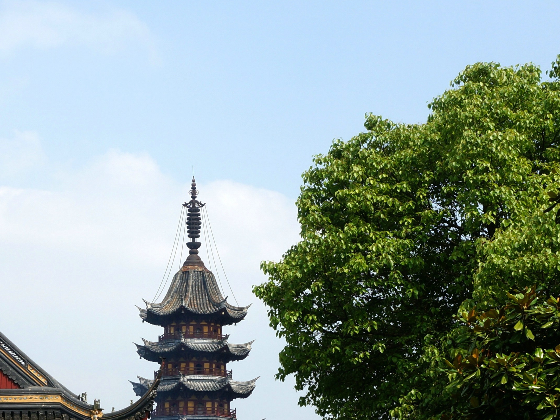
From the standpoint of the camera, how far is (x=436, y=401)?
16205 millimetres

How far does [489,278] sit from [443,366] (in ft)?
5.69

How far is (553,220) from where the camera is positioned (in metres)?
17.1

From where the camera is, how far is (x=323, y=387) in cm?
1953

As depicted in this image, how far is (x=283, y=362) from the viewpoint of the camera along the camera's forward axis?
19706 millimetres

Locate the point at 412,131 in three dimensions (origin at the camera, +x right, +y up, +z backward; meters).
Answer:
(2.60, 1.54, -20.58)

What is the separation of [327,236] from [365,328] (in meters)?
1.90

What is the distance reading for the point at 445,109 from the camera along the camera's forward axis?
20295 mm

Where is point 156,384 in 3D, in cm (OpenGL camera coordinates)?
(-239, -338, -1946)

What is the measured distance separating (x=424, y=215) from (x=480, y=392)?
26.2 feet

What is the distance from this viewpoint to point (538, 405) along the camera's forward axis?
10.7 metres

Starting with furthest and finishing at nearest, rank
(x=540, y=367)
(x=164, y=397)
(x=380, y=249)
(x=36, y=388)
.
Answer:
(x=164, y=397)
(x=36, y=388)
(x=380, y=249)
(x=540, y=367)

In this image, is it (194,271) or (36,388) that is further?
(194,271)

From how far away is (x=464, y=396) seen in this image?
11528mm

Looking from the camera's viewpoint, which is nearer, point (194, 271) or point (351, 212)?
point (351, 212)

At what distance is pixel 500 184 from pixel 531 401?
8.41 metres

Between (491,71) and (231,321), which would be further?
(231,321)

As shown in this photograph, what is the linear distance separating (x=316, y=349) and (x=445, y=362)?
413 centimetres

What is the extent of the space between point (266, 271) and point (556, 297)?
7845 mm

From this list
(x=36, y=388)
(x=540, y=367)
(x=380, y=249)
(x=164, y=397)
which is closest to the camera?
(x=540, y=367)

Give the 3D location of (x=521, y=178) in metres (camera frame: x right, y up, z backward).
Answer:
(4.26, 0.55, -18.61)

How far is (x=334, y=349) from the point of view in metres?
18.6

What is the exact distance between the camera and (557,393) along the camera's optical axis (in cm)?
1064
